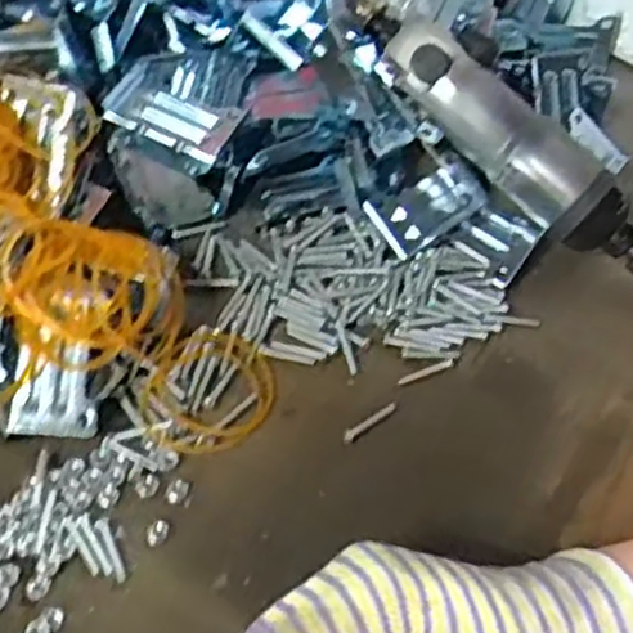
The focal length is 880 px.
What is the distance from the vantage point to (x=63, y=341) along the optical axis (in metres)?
0.38

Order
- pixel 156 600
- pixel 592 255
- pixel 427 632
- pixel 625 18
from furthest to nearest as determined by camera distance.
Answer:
pixel 625 18
pixel 592 255
pixel 156 600
pixel 427 632

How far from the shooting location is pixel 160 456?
385mm

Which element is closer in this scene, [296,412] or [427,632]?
[427,632]

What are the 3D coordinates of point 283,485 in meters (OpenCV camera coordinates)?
(-0.014, 0.073, 0.381)

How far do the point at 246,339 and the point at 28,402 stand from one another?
0.326 ft

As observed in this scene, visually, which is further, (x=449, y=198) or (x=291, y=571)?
(x=449, y=198)

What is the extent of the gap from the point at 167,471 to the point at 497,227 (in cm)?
20.5

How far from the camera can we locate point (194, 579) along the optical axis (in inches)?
14.10

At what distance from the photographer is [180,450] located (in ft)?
1.27

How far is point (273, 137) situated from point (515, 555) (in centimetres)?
23.0

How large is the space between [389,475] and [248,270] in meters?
0.13

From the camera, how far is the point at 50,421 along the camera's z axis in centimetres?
37.9

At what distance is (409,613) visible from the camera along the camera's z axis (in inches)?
10.45

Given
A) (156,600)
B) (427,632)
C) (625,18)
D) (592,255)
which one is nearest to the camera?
(427,632)

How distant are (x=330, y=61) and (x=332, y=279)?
10.3 centimetres

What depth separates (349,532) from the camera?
372mm

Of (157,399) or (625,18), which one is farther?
(625,18)

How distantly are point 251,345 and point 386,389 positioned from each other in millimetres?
67

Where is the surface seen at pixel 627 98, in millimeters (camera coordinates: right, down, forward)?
(183, -128, 513)

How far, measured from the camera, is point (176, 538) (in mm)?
369

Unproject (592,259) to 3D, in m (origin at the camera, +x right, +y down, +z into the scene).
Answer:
(0.138, -0.029, 0.434)

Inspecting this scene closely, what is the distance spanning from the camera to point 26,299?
0.37m
